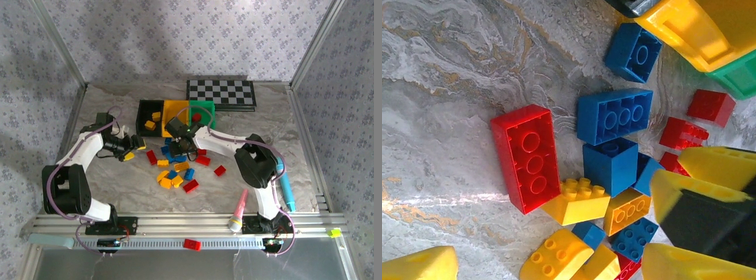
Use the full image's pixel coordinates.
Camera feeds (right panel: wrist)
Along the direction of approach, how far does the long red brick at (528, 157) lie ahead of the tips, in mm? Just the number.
79
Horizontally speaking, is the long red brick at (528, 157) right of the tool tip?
No
